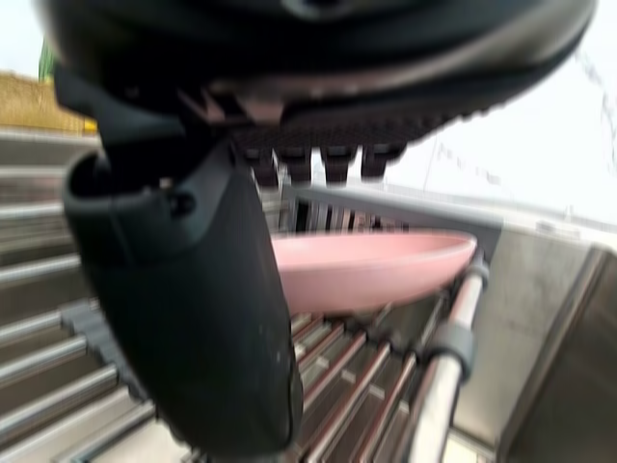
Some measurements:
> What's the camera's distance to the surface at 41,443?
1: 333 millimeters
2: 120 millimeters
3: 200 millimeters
2
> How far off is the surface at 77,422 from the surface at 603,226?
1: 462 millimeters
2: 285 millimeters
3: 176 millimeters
1
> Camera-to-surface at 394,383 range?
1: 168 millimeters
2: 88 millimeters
1
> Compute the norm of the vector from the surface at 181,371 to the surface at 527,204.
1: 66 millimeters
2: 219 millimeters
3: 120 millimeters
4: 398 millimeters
4
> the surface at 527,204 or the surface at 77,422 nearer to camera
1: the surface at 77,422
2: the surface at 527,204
1
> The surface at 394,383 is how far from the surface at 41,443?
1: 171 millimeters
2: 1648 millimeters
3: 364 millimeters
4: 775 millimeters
1
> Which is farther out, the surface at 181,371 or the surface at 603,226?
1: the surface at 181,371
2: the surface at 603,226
2
